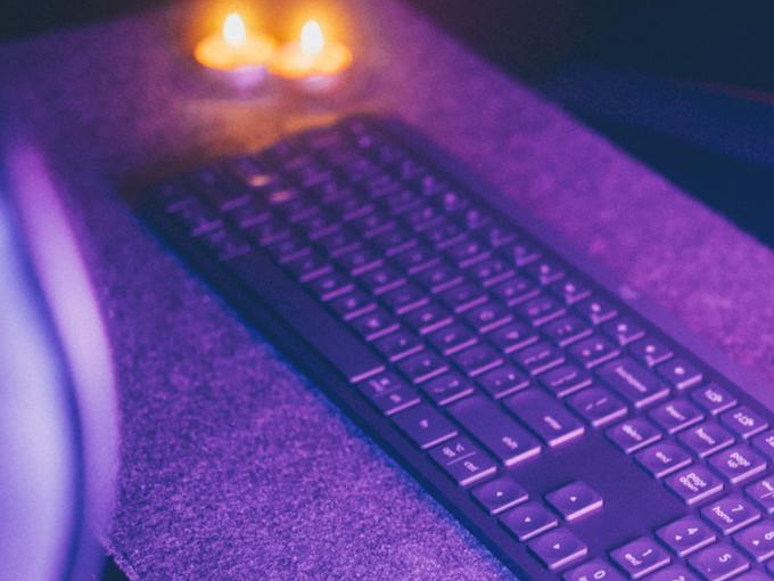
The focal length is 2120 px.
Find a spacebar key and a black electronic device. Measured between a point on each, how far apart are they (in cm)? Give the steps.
Spacebar key: at (309, 317), depth ≈ 88.8 cm
Black electronic device: at (561, 412), depth ≈ 83.3 cm
Gap across the image ≈ 11.6 cm
Depth gap = 88.8 − 83.3 = 5.5 cm
Total distance = √(gap across the image² + depth gap²) = √(11.6² + 5.5²) = 12.8 cm
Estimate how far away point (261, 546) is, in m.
0.80
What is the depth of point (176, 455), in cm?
83.6
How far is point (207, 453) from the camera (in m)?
0.84
